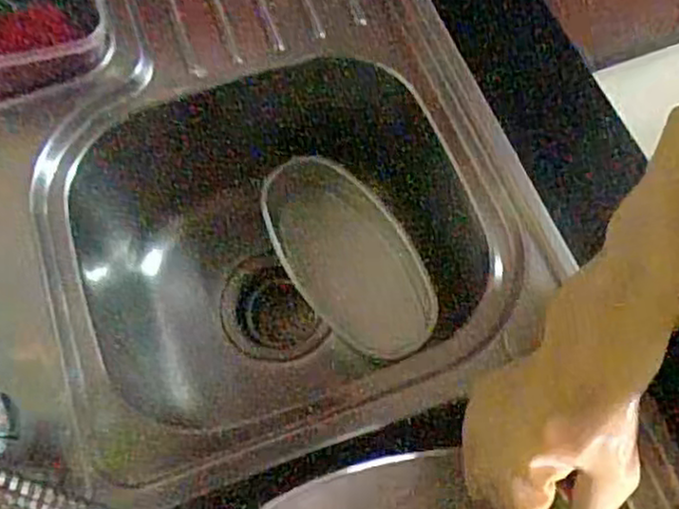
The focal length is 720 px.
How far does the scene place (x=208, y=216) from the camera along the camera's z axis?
70.5cm

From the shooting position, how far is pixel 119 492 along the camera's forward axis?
465 millimetres

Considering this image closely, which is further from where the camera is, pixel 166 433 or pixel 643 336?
pixel 166 433

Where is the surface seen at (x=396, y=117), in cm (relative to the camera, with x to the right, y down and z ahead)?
(5.1, -12.4, 64.5)

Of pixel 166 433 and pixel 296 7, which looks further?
pixel 296 7

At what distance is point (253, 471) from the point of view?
47.3 cm

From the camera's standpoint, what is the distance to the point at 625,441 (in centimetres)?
38.7

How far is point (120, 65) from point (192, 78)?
2.44 inches

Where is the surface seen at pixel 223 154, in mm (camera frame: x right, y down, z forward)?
(-110, -95, 680)

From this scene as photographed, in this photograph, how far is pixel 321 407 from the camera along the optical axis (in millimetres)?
495

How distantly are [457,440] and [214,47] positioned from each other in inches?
15.79

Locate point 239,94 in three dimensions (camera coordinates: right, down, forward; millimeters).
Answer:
(-89, -144, 643)

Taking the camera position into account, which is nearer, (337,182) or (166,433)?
(166,433)

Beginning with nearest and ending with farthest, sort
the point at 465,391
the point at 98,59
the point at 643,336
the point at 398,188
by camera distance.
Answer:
the point at 643,336, the point at 465,391, the point at 98,59, the point at 398,188

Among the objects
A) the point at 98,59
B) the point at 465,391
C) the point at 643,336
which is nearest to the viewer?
the point at 643,336

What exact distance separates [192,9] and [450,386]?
414 mm

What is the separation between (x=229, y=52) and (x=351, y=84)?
115 millimetres

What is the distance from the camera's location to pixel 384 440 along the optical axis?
1.586ft

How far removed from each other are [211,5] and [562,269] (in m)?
0.396

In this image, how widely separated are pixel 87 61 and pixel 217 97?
11.2 cm

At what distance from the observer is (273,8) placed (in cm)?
64.6

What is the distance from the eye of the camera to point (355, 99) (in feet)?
2.110

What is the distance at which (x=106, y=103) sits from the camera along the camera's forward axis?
0.617 m
